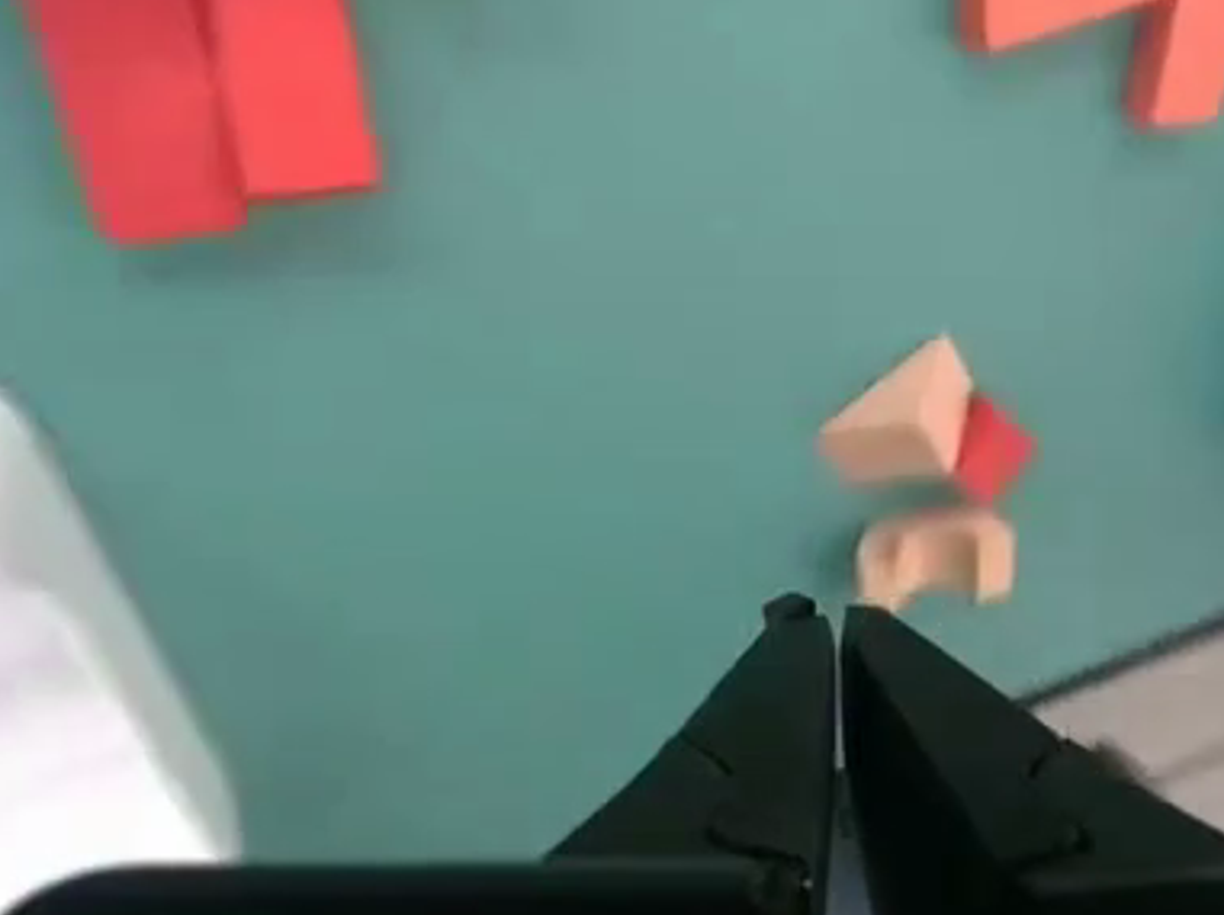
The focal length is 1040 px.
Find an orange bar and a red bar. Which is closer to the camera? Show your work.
Orange bar: at (1190, 40), depth ≈ 31.6 cm
Red bar: at (110, 4), depth ≈ 20.6 cm
Comparison: 20.6 < 31.6
Closer: red bar
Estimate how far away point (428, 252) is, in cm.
27.1
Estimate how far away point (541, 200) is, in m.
0.275
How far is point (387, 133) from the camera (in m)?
0.251
